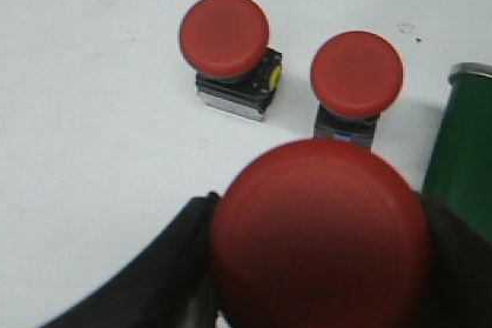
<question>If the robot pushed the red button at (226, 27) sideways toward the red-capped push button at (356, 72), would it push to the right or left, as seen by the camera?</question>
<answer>right</answer>
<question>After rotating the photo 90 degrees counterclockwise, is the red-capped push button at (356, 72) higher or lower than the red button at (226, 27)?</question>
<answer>higher</answer>
